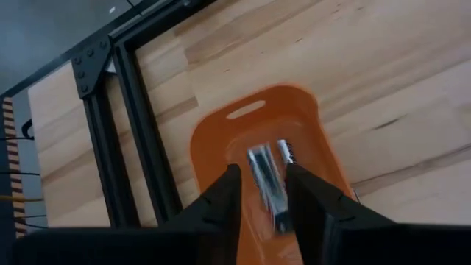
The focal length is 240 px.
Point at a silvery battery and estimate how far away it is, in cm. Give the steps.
Location: (266, 183)
Edge pixels: (256, 146), (286, 232)
Size in pixels = sqrt((286 - 256)^2 + (232 - 146)^2) = 91 px
Actual size ≈ 8.2 cm
Depth = focal length * actual size / size in pixels = 240 * 8.2 / 91 = 21.6 cm
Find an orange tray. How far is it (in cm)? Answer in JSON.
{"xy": [213, 147], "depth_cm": 22.0}
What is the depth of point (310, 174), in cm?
9.0
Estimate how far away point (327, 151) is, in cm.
18.7
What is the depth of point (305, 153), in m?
0.218
